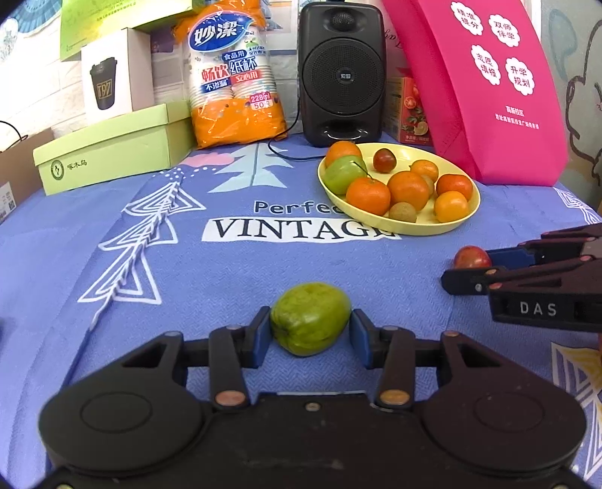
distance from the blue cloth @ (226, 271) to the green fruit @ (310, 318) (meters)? Around 0.093 m
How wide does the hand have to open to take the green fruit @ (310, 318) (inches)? Around 1.4 in
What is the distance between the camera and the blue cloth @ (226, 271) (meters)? Around 0.200 m
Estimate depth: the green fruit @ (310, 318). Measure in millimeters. Around 131 mm
